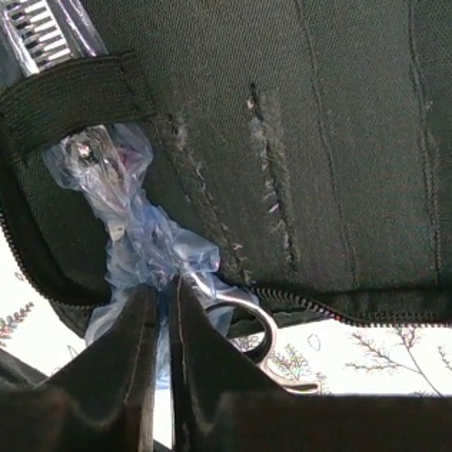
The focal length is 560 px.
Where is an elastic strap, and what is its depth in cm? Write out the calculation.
Pixel: (70, 102)
Endpoints: (55, 66), (74, 129)
Apparent size = √((74 - 55)² + (129 - 66)²) = 66 px
Real size ≈ 1.5 cm
Depth = focal length · real size / apparent size = 560 · 1.5 / 66 = 12.7 cm
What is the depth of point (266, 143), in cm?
13.9
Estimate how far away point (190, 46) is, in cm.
12.8
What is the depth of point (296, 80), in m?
0.131
